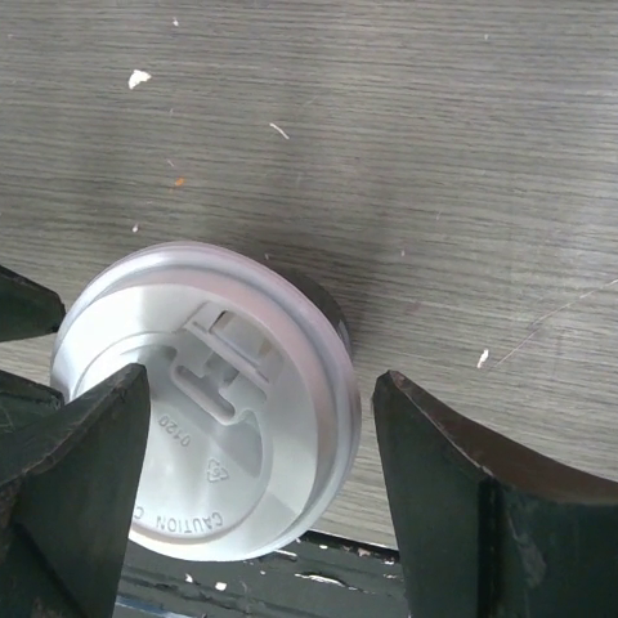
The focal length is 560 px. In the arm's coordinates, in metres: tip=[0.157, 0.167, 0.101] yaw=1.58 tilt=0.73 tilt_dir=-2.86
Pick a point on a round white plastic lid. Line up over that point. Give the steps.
Round white plastic lid: pixel (189, 309)
Where the gripper would land: (261, 383)
Gap right in the picture ≈ -0.015 m
Gap up in the picture ≈ 0.021 m
Picture right, in the arm's axes = (cos(yaw), sin(yaw)) = (cos(1.58), sin(1.58)) = (-0.009, 1.000)
Picture up, in the arm's axes = (-sin(yaw), cos(yaw)) = (-1.000, -0.009)
Move = gap right · picture right + gap up · picture up = -0.015 · (-0.009, 1.000) + 0.021 · (-1.000, -0.009) = (-0.021, -0.015) m
New position = tip + move = (0.157, 0.167) + (-0.021, -0.015) = (0.136, 0.152) m
Distance to move = √((-0.021)² + (-0.015)²) = 0.026 m
Already lined up (within 0.02 m)? 0.026 ≥ 0.02, so no
